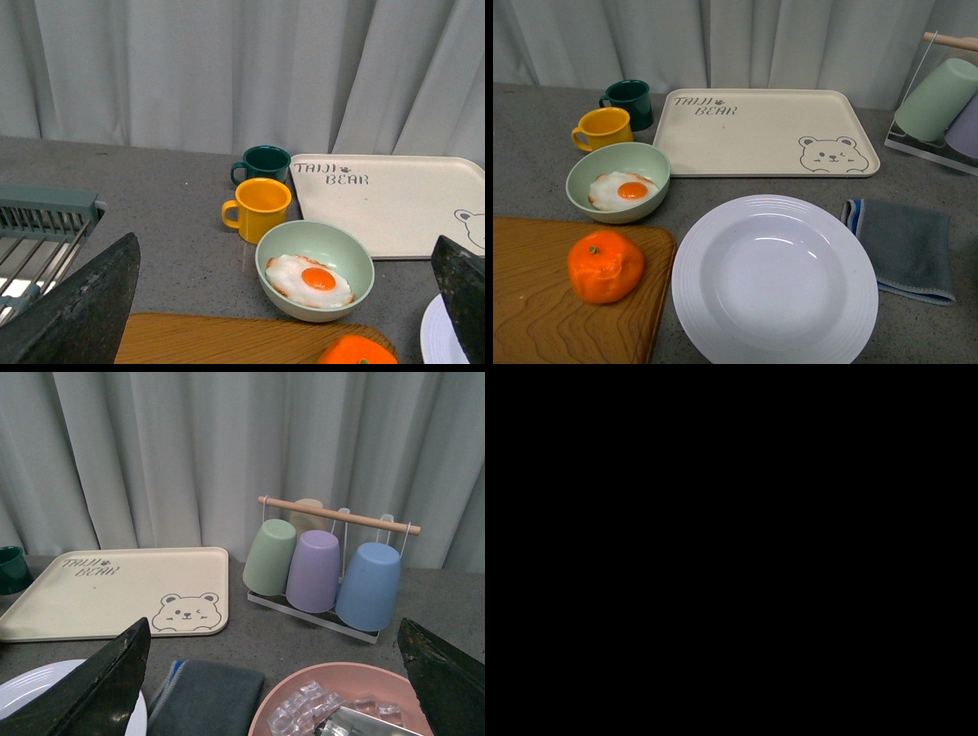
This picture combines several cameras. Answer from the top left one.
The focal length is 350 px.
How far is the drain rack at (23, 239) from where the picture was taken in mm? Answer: 577 millimeters.
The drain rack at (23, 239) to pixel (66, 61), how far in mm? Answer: 314 millimeters.
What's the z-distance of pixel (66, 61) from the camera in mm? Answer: 621 millimeters.
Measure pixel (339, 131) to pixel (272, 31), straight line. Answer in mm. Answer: 219 millimeters.
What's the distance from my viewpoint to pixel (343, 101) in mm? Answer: 639 millimeters.
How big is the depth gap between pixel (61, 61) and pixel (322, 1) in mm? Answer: 88 millimeters.
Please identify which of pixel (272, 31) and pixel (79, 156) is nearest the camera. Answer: Pixel (272, 31).
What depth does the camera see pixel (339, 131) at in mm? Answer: 661 millimeters.
